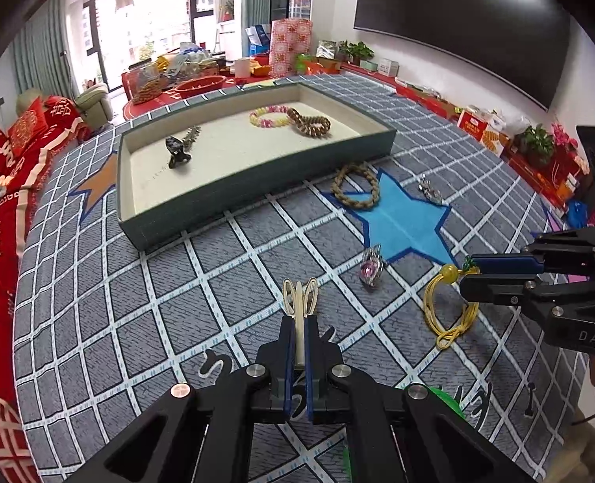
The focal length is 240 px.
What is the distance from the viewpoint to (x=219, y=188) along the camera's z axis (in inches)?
6.83

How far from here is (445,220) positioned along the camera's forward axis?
20.4cm

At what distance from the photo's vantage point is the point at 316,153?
0.205 meters

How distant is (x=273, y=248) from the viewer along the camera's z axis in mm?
174

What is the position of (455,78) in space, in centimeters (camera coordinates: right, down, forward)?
(122.2, -132.2, 128.7)

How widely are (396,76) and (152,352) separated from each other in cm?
251.4

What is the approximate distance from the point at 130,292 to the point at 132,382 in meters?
0.066

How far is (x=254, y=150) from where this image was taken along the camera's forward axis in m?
0.252

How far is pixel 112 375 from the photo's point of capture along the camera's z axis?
106 millimetres

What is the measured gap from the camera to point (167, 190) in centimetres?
21.1

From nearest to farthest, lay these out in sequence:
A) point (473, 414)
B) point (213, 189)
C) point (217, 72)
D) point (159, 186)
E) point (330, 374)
point (330, 374)
point (473, 414)
point (213, 189)
point (159, 186)
point (217, 72)

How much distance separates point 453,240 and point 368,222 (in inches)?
3.32

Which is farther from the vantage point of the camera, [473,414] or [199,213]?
[199,213]

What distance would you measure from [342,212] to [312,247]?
0.149 ft

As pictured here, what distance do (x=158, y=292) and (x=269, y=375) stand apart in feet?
0.375

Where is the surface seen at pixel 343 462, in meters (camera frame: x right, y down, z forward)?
(0.025, 0.117, 0.087)

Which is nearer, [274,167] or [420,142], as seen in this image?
[274,167]

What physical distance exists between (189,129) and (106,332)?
0.921 ft

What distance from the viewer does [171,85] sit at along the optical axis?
0.906m

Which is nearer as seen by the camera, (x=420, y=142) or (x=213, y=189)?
(x=213, y=189)

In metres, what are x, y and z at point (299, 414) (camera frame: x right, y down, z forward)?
(0.001, 0.092, 0.106)

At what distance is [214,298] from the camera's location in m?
0.147

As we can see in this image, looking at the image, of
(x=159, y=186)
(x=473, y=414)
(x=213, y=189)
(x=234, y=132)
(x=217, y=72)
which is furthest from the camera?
(x=217, y=72)
